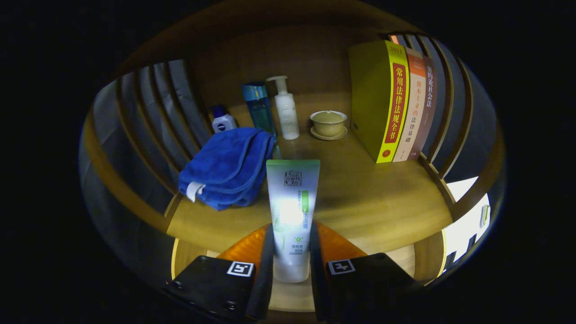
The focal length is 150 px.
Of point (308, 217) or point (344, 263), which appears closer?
point (344, 263)

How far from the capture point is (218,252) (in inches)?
8.69

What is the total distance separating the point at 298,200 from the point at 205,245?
0.983 feet

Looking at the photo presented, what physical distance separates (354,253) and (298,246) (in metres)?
0.054

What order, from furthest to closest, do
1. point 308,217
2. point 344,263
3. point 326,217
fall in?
point 326,217 > point 308,217 > point 344,263

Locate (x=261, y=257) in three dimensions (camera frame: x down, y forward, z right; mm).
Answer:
(77, 81, -22)

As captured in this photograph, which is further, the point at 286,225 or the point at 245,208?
the point at 245,208

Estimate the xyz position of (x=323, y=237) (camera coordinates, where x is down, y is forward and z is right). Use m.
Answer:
(0.072, 0.107, 0.027)

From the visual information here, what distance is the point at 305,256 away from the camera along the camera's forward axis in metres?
0.111

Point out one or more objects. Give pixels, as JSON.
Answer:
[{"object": "bench", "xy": [387, 198]}, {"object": "wooden back panel", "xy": [310, 58]}]

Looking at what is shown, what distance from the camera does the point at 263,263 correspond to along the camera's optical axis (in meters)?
0.074

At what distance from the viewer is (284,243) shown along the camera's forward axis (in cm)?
11.3

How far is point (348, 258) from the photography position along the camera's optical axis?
7.2 cm

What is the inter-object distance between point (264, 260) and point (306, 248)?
0.050 metres

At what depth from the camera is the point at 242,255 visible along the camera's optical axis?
81 millimetres

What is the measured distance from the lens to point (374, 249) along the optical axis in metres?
0.189

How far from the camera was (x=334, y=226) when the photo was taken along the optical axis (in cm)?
25.2

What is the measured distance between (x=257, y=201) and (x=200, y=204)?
18.0 centimetres
